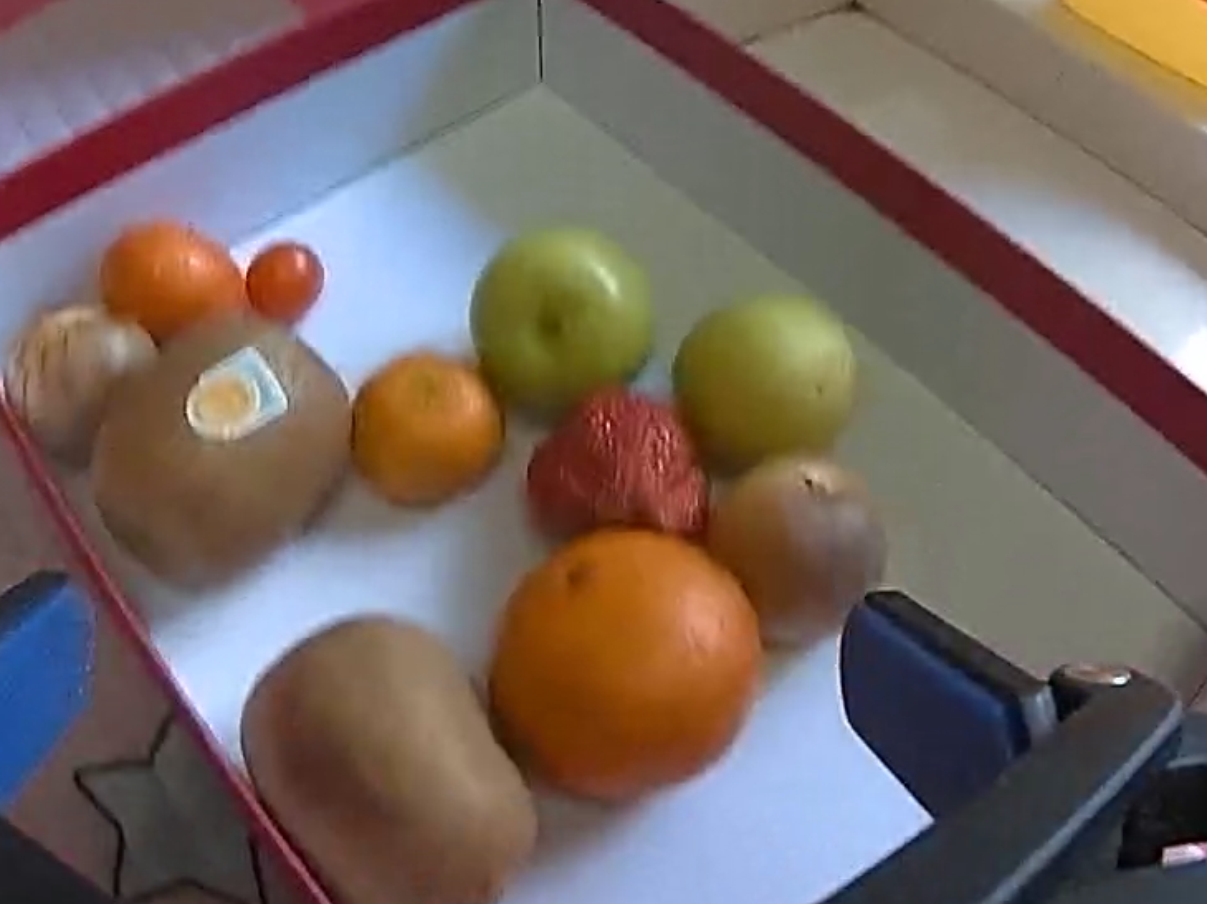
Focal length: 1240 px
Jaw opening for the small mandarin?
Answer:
1.5 inches
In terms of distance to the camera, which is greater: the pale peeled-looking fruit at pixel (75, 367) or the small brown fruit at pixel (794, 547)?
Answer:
the pale peeled-looking fruit
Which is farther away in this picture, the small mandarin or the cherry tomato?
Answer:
the cherry tomato
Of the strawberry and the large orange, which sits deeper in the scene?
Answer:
the strawberry
